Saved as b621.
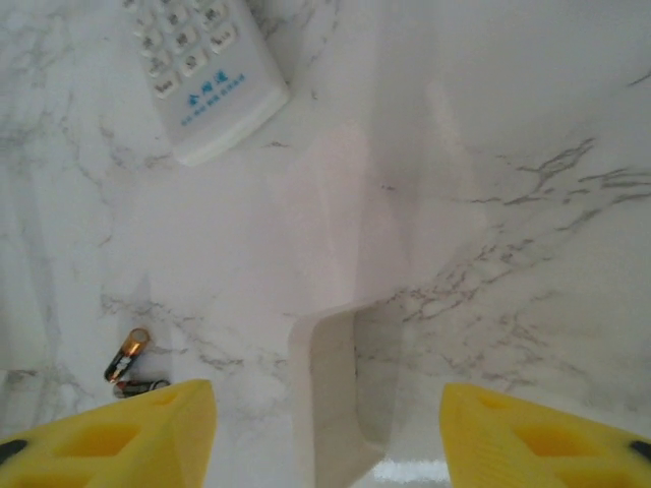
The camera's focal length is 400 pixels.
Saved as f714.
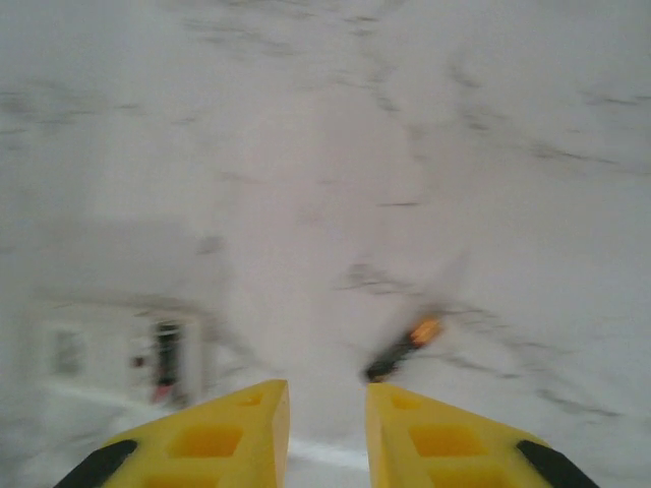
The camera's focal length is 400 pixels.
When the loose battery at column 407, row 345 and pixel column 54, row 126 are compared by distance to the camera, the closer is the loose battery at column 407, row 345.
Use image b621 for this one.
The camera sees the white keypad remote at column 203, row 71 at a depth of 14.2 centimeters.
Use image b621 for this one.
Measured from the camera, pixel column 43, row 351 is 30.2 centimeters away.
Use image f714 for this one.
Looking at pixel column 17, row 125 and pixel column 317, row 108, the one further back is pixel column 17, row 125.
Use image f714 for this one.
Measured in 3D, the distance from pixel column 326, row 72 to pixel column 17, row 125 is 21.4 centimeters.
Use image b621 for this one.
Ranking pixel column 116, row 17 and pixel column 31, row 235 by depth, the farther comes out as pixel column 31, row 235.
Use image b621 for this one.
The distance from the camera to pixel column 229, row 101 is 13.8 centimeters.
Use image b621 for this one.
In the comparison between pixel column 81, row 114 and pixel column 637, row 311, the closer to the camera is pixel column 637, row 311.
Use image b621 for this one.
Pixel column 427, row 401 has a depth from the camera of 12.8 centimeters.
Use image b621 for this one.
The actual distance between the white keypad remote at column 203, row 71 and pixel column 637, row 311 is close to 15.0 centimeters.
